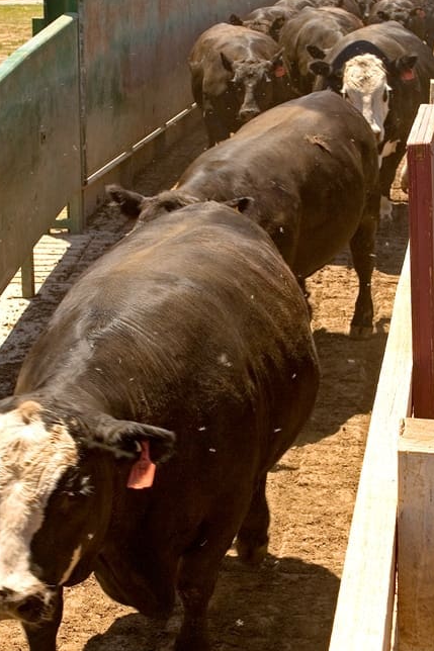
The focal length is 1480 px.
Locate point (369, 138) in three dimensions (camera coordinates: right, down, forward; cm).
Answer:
(110, -134, 1068)

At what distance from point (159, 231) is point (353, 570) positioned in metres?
4.17

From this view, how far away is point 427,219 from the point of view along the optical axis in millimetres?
4486

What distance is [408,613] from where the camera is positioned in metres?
2.71

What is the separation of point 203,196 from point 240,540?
243 centimetres

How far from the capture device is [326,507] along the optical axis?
7.10 metres

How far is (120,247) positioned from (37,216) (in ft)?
14.9

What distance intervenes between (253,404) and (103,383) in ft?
2.74

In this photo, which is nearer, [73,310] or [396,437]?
[396,437]

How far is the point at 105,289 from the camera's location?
18.4ft

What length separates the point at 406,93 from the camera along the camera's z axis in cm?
1376

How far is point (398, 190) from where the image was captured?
53.2ft

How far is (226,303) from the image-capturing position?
584 centimetres

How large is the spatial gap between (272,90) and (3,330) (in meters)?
5.18

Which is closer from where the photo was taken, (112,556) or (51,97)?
(112,556)

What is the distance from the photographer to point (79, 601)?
619 cm

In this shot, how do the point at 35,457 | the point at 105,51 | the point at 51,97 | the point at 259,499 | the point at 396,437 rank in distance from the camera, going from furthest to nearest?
the point at 105,51 → the point at 51,97 → the point at 259,499 → the point at 35,457 → the point at 396,437

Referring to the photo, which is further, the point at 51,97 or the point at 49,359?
the point at 51,97

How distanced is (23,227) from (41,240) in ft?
9.87

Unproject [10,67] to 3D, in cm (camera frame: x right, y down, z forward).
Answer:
(-139, -175, 1023)

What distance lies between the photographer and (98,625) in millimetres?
5972

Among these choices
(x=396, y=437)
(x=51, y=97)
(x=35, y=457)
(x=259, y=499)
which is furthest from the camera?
(x=51, y=97)

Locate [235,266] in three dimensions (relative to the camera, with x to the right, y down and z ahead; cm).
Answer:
(8, -25, 618)
